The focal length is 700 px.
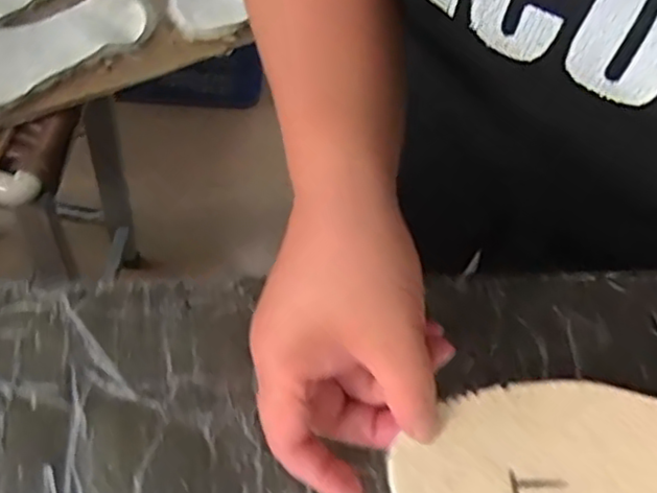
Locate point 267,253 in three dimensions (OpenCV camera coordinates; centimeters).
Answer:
(-12.0, 1.2, 136.0)

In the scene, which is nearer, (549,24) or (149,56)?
(549,24)

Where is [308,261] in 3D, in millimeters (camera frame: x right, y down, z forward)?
(-9, 6, 296)

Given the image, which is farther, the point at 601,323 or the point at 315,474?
the point at 601,323

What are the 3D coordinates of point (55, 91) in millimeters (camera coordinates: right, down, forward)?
(-246, -140, 602)

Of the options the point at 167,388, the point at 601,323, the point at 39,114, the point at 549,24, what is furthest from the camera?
the point at 39,114

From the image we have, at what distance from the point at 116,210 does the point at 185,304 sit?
786 millimetres

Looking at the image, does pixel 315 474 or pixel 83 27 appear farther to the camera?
pixel 83 27

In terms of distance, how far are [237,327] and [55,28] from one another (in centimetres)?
42.4

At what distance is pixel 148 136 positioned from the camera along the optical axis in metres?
1.026

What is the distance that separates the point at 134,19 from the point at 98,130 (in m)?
0.372

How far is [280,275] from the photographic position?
30.2 centimetres

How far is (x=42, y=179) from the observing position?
1.980 ft

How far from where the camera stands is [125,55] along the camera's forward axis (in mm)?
628

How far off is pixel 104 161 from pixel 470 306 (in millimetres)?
778

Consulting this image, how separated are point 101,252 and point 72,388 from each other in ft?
2.671

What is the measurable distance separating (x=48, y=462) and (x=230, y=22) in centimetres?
47.3

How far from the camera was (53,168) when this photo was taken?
62.5cm

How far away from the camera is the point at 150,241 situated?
45.64 inches

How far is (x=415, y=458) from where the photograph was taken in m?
0.307

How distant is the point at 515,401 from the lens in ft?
1.076

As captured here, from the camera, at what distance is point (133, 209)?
3.554ft

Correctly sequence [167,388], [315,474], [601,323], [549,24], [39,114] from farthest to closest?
[39,114] > [601,323] > [167,388] > [315,474] > [549,24]
